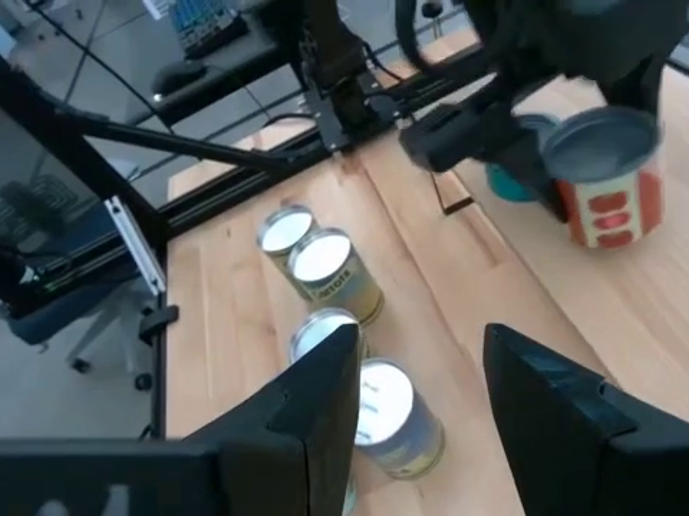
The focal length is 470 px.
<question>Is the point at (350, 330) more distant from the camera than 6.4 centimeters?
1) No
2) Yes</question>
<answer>2) Yes</answer>
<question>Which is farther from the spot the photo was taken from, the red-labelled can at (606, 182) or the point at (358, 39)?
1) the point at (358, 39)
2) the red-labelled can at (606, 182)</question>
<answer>1) the point at (358, 39)</answer>
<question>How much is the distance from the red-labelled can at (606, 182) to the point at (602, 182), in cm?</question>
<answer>0.2 centimeters.</answer>
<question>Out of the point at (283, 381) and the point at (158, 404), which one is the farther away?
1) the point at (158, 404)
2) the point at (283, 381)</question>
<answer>1) the point at (158, 404)</answer>
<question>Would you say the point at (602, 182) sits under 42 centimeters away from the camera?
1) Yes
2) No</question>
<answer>1) Yes</answer>
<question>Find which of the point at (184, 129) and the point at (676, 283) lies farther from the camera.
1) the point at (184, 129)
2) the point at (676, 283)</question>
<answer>1) the point at (184, 129)</answer>
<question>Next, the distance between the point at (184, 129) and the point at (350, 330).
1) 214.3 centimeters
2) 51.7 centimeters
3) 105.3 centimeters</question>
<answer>3) 105.3 centimeters</answer>
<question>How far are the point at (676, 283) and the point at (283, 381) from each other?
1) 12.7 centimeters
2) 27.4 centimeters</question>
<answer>2) 27.4 centimeters</answer>
